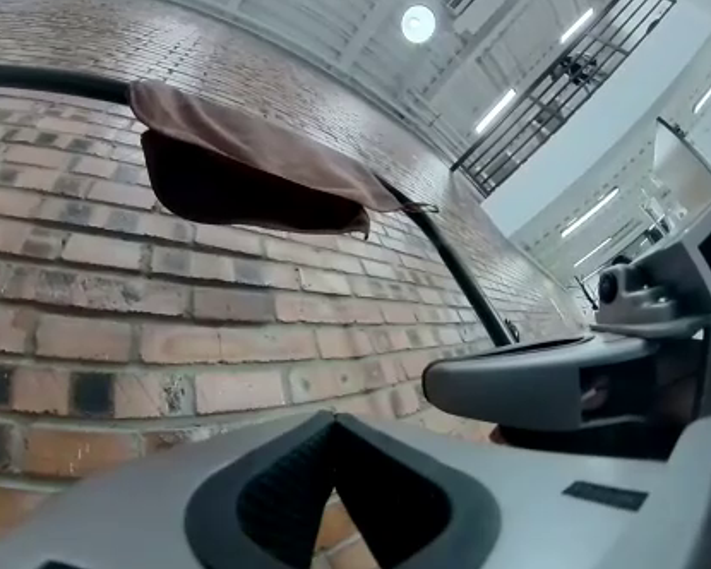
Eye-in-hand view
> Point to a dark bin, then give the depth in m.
I'd need a view that shows the dark bin, and this one doesn't.
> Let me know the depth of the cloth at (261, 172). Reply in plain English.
It's roughly 0.2 m from the lens.
